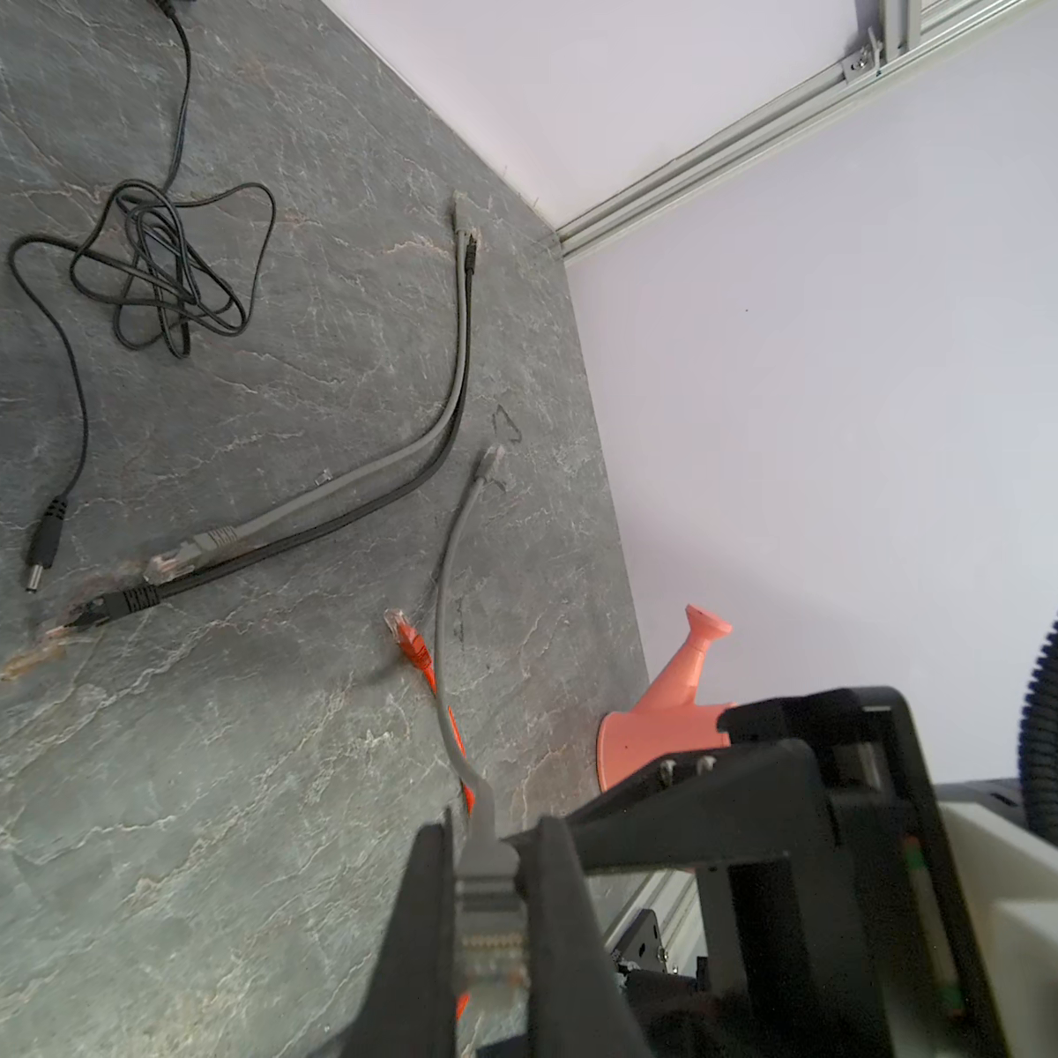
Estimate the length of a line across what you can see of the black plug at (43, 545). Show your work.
Physical size ≈ 3.4 cm
Opposite edges: (30, 591), (59, 497)
Size in pixels = sqrt((59 - 30)^2 + (591 - 497)^2) = 98 px
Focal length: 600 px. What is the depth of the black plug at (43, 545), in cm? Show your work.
Distance = focal length * physical size / size in pixels = 600 * 3.4 / 98 = 20.8 cm
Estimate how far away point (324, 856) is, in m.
0.290
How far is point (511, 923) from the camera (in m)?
0.081
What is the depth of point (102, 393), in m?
0.254
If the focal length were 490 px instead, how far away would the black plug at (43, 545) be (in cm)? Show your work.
Distance = focal length * physical size / size in pixels = 490 * 3.4 / 98 = 17.0 cm
